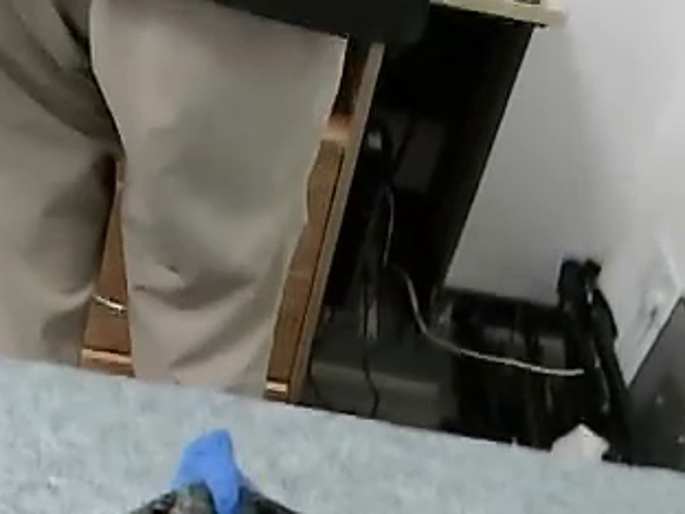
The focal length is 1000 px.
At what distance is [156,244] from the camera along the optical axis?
0.796 m

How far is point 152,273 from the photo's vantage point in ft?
2.683

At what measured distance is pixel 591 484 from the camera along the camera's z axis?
60.0cm

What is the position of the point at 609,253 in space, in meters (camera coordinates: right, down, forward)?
(0.400, -0.003, 1.555)

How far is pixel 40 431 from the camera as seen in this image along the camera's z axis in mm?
537

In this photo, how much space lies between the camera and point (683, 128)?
1.384m

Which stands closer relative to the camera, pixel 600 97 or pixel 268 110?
pixel 268 110

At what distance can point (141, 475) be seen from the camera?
52.1cm

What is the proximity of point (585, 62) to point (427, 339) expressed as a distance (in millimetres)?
494

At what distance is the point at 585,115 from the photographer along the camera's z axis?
1.614 meters

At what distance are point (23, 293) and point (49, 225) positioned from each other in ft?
0.243

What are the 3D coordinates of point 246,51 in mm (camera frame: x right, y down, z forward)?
(-64, -137, 680)

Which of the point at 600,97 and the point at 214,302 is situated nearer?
the point at 214,302

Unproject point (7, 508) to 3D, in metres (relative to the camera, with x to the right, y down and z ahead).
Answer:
(-0.170, 0.128, 0.491)

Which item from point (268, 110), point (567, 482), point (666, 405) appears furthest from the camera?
point (666, 405)

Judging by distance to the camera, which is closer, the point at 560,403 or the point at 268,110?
the point at 268,110

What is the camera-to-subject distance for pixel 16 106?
0.764 meters

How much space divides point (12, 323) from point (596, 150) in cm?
101.7

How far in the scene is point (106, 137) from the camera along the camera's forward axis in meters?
0.804

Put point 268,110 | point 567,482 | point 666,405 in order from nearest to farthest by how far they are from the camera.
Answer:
point 567,482 < point 268,110 < point 666,405

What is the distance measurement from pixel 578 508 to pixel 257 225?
339mm

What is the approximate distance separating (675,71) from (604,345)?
1.317 feet

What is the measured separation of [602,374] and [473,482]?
959mm
